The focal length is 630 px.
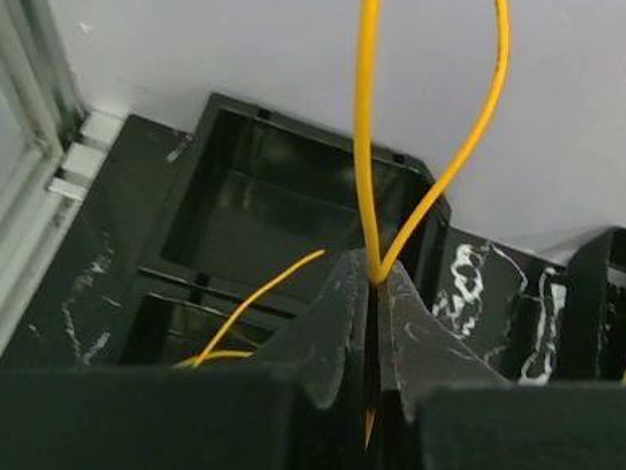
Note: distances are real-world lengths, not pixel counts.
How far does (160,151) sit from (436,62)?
0.734ft

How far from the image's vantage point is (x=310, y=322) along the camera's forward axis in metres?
0.101

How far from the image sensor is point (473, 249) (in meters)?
0.471

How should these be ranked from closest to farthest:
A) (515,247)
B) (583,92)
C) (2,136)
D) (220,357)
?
1. (583,92)
2. (220,357)
3. (2,136)
4. (515,247)

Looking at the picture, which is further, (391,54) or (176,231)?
(176,231)

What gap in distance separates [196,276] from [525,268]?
0.257 meters

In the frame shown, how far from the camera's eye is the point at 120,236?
0.432m

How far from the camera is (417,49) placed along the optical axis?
0.313 metres

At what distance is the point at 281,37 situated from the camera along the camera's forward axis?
0.337m

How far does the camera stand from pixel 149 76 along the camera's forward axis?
1.358ft

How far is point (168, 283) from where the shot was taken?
1.133 ft

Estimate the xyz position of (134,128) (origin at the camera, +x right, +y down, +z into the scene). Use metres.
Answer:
(-0.126, -0.077, 0.461)

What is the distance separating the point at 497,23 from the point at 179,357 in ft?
0.902

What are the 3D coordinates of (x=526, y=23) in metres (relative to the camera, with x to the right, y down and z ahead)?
(0.098, -0.097, 0.274)

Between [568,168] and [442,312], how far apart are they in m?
0.299

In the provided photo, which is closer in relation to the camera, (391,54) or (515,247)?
(391,54)

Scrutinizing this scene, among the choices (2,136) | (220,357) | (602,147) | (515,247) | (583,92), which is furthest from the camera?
(515,247)

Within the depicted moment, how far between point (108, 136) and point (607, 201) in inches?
13.77

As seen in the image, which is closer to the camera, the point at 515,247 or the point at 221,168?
the point at 221,168

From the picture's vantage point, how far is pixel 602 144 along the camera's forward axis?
0.336 metres

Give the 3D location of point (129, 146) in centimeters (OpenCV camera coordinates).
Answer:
(-12.8, -6.3, 45.6)

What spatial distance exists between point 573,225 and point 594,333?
79 mm

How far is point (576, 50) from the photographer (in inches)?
10.99
